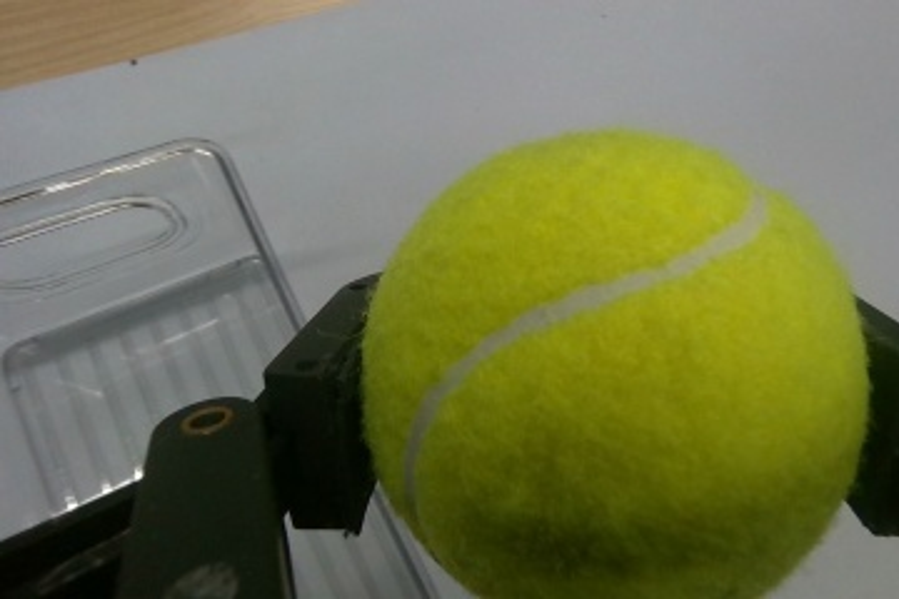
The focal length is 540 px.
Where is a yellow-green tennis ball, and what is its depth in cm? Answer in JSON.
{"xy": [618, 375], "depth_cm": 5.5}
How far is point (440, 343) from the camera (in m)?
0.061
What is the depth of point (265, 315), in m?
0.214
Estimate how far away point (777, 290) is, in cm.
6.0
